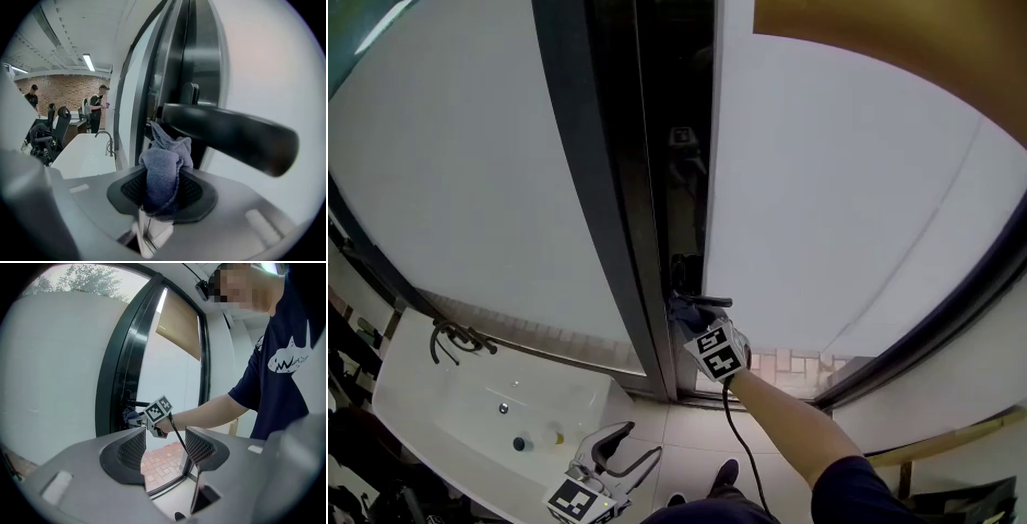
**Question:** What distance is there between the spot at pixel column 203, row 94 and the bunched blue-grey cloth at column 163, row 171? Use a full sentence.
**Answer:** A string stretched from the spot at pixel column 203, row 94 to the bunched blue-grey cloth at column 163, row 171 would measure 0.114 metres.

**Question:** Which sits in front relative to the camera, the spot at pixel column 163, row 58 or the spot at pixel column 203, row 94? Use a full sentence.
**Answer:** Of the spot at pixel column 163, row 58 and the spot at pixel column 203, row 94, nearest the camera position is the spot at pixel column 203, row 94.

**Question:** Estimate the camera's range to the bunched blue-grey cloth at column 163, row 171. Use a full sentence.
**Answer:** From the lens, the bunched blue-grey cloth at column 163, row 171 is about 0.080 metres away.

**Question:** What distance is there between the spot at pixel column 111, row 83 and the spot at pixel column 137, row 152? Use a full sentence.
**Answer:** Taking depth into account, the spot at pixel column 111, row 83 and the spot at pixel column 137, row 152 are 2.911 metres apart.

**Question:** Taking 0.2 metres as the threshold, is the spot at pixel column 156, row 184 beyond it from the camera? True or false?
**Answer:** false

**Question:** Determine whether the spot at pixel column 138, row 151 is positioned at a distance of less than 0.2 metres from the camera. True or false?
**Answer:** true

